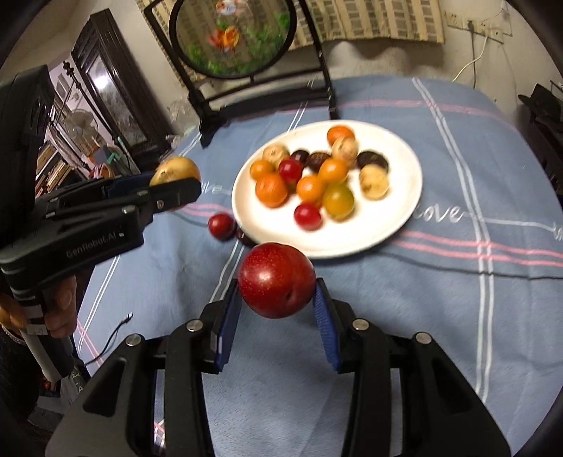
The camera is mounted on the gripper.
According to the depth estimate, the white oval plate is 22.8 centimetres from the camera.
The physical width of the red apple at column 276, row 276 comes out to 3.9 centimetres.
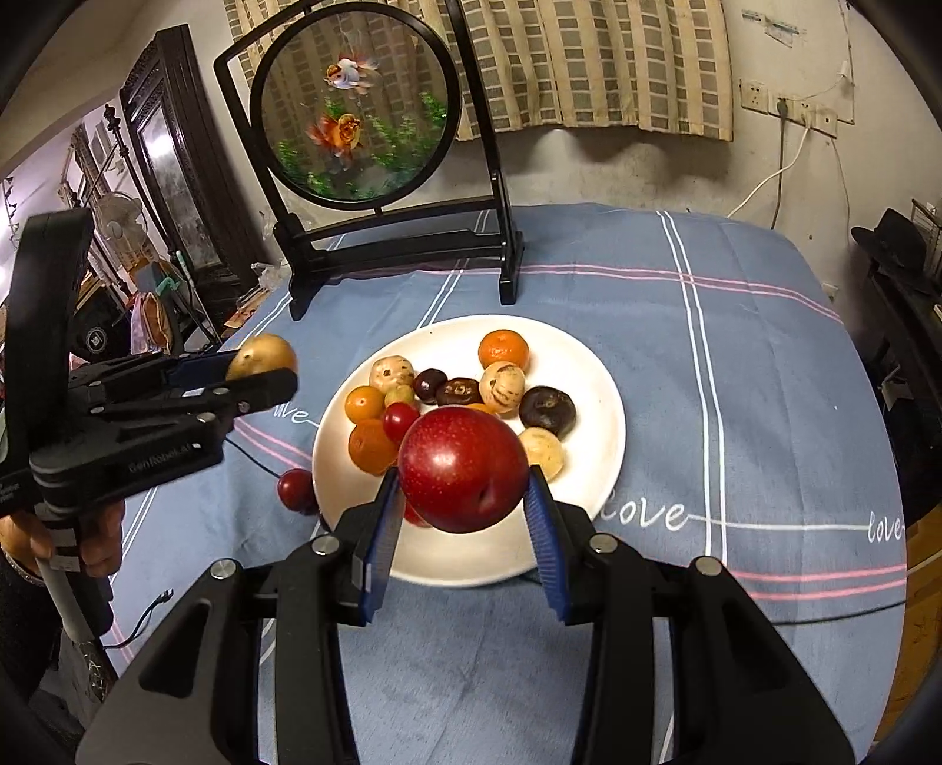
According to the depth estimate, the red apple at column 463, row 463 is 10.1 centimetres from the camera.
